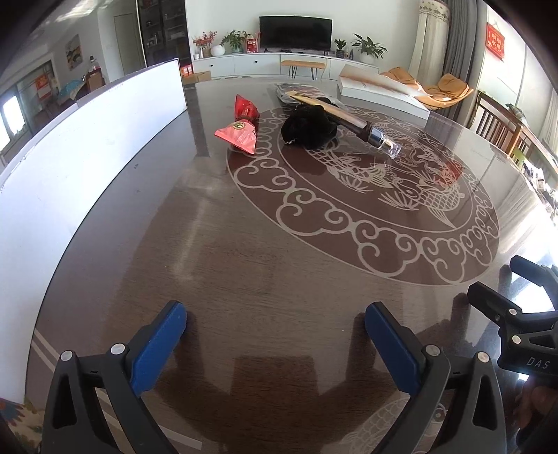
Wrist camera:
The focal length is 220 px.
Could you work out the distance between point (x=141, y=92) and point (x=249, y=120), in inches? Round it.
6 in.
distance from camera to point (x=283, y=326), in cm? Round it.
11 cm.
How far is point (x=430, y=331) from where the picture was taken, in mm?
103 mm.
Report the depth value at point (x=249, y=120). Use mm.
210 mm.
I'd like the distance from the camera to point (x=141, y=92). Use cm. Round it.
19 cm.
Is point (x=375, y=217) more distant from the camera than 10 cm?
Yes.
